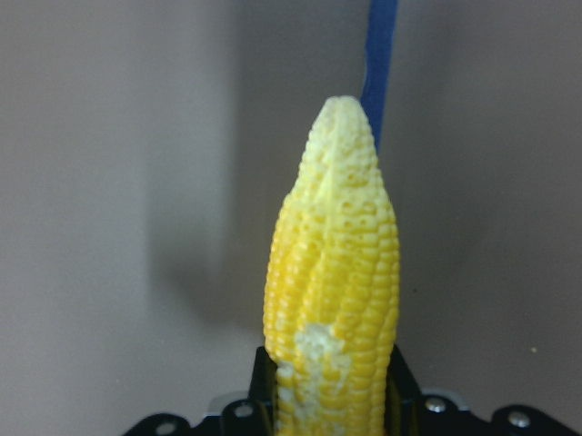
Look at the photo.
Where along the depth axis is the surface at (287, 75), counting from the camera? That's 15.2 centimetres.
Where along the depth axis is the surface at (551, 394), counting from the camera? That's 18.0 centimetres.
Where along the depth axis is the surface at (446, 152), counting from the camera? That's 16.0 centimetres.
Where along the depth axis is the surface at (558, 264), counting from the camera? That's 17.0 centimetres.
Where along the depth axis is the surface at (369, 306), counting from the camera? That's 12.9 centimetres.
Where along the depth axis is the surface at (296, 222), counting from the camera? That's 13.2 centimetres.
